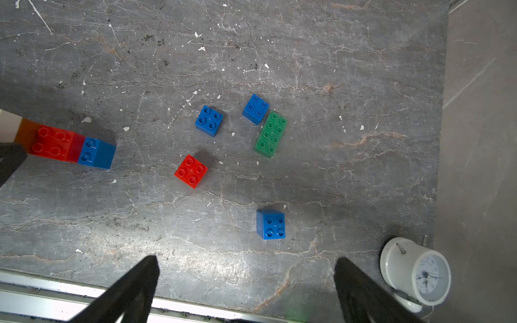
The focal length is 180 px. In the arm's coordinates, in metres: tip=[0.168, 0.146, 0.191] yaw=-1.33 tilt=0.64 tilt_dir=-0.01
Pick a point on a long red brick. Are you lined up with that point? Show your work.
Long red brick: pixel (54, 144)
Spot straight below the gripper: (227, 216)
Gap right in the image ≈ -0.191 m
Gap up in the image ≈ 0.081 m
Image right, in the arm's axes = (cos(yaw), sin(yaw)) = (cos(-1.33), sin(-1.33)) = (0.238, -0.971)
Image up, in the arm's axes = (-sin(yaw), cos(yaw)) = (0.971, 0.238)
Move = gap right × image right + gap up × image up = -0.191 × (0.238, -0.971) + 0.081 × (0.971, 0.238) = (0.033, 0.205) m
Goal = tip + move = (0.168, 0.146) + (0.033, 0.205) = (0.201, 0.351) m
Length of the move = √(0.033² + 0.205²) = 0.208 m
Lined up (within 0.02 m)? 0.208 ≥ 0.02, so no
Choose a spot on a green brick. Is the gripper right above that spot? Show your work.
Green brick: pixel (271, 133)
Spot straight below the gripper: (227, 216)
Gap right in the image ≈ 0.064 m
Gap up in the image ≈ 0.121 m
Image right, in the arm's axes = (cos(yaw), sin(yaw)) = (cos(-1.33), sin(-1.33)) = (0.238, -0.971)
Image up, in the arm's axes = (-sin(yaw), cos(yaw)) = (0.971, 0.238)
Move = gap right × image right + gap up × image up = 0.064 × (0.238, -0.971) + 0.121 × (0.971, 0.238) = (0.133, -0.033) m
Goal = tip + move = (0.168, 0.146) + (0.133, -0.033) = (0.301, 0.113) m
Length of the move = √(0.133² + (-0.033)²) = 0.137 m
Lined up (within 0.02 m)? 0.137 ≥ 0.02, so no
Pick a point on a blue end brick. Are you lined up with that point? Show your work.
Blue end brick: pixel (96, 153)
Spot straight below the gripper: (227, 216)
Gap right in the image ≈ -0.163 m
Gap up in the image ≈ 0.076 m
Image right, in the arm's axes = (cos(yaw), sin(yaw)) = (cos(-1.33), sin(-1.33)) = (0.238, -0.971)
Image up, in the arm's axes = (-sin(yaw), cos(yaw)) = (0.971, 0.238)
Move = gap right × image right + gap up × image up = -0.163 × (0.238, -0.971) + 0.076 × (0.971, 0.238) = (0.035, 0.176) m
Goal = tip + move = (0.168, 0.146) + (0.035, 0.176) = (0.203, 0.322) m
Length of the move = √(0.035² + 0.176²) = 0.179 m
Lined up (within 0.02 m)? 0.179 ≥ 0.02, so no
